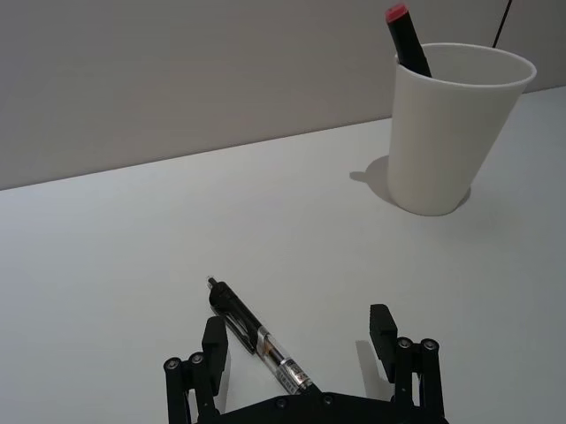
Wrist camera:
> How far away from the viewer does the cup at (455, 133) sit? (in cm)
22.8 cm
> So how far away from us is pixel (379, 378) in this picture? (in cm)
19.4 cm
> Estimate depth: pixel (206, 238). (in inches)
10.8 in
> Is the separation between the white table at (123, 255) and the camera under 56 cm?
yes
